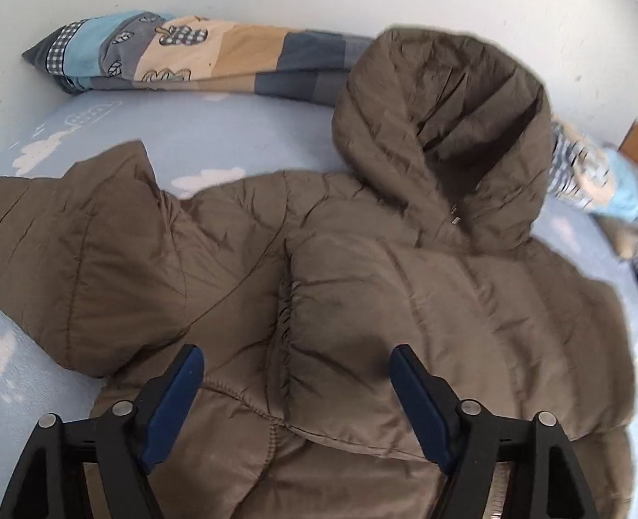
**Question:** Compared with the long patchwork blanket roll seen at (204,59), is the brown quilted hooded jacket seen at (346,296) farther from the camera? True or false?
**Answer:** False.

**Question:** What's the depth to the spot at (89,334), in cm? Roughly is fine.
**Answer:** It's about 12 cm away.

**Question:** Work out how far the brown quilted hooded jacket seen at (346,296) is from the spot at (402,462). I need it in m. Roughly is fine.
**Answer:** Close to 0.09 m.

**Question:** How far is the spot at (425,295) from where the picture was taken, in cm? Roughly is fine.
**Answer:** Approximately 15 cm.

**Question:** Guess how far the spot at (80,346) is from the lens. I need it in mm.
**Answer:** Approximately 114 mm.

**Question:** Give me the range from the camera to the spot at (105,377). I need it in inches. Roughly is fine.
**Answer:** 5 in or so.

